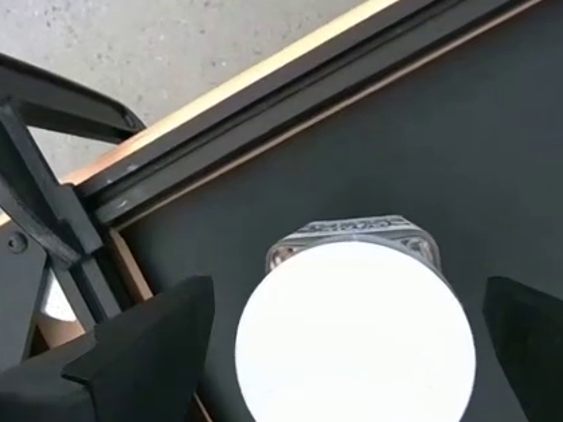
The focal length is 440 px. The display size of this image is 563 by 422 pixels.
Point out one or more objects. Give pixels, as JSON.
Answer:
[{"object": "little clear jar", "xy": [355, 350]}]

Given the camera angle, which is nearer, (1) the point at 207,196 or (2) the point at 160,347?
(2) the point at 160,347

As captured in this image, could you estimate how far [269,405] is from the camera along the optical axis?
8.1 cm

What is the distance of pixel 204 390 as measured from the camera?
19.3 centimetres

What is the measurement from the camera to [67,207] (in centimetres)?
17.9

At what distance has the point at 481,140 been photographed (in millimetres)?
168

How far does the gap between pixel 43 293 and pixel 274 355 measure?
144 mm

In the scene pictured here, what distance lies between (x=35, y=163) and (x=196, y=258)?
7.4 centimetres

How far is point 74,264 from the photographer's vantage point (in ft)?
0.594

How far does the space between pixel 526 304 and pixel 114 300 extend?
0.154 metres

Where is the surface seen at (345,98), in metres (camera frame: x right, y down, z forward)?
(0.026, -0.045, 0.174)

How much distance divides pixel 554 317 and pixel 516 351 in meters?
0.016

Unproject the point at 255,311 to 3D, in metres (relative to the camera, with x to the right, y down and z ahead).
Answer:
(-0.005, 0.018, 0.080)

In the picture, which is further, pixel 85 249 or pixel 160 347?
pixel 85 249

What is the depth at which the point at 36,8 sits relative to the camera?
1.074m

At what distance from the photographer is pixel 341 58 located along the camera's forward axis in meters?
0.160

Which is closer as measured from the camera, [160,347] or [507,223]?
[160,347]

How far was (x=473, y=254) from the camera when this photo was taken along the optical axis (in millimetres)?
170
